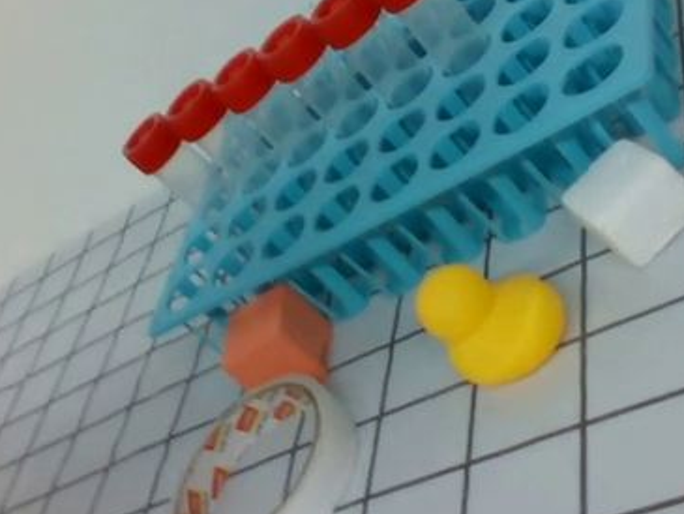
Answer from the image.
**To find the white block at (x=630, y=199) in a copy of this photo flipped top-to-bottom, should you look on the left or right?**
right

**Which side edge, left or right, could the white block at (x=630, y=199) reach only after the longer sideways trip?**
left

